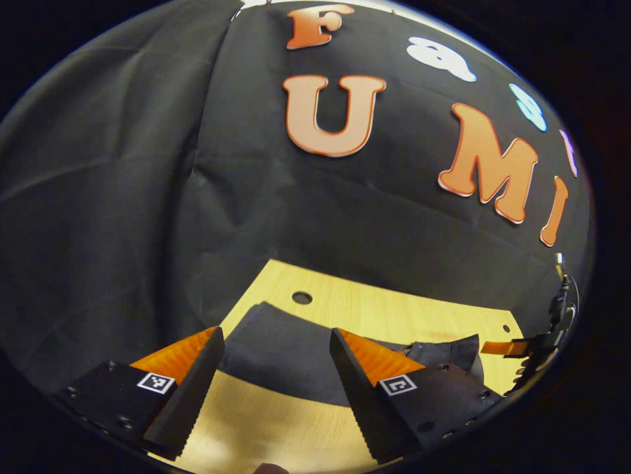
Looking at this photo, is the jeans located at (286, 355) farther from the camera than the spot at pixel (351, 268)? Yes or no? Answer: no
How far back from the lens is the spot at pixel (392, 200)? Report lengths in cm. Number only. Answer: 62.6
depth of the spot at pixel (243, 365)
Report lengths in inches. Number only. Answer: 11.9
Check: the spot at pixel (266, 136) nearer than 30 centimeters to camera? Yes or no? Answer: no
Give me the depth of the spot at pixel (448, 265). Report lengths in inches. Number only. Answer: 25.7
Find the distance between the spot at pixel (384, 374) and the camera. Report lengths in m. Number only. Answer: 0.083
